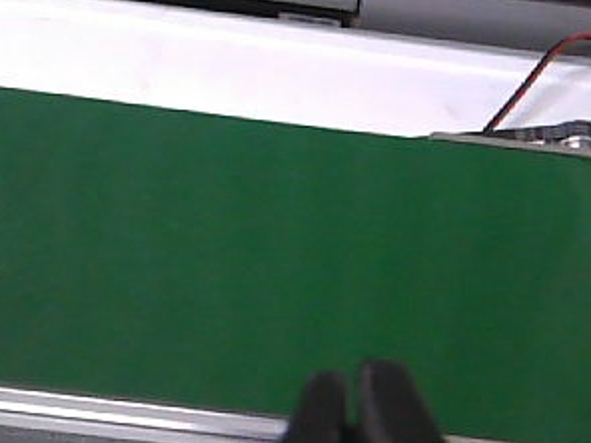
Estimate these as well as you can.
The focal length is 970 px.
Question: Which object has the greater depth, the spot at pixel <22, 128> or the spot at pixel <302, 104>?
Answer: The spot at pixel <302, 104>, it's more distant.

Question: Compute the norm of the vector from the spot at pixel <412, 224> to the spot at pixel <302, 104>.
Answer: approx 6.7 in

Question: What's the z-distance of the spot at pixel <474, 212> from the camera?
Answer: It's 14.9 in away.

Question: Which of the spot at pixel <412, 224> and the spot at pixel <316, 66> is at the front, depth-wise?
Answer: The spot at pixel <412, 224> is closer to the camera.

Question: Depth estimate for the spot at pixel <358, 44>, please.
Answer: 22.1 in or so.

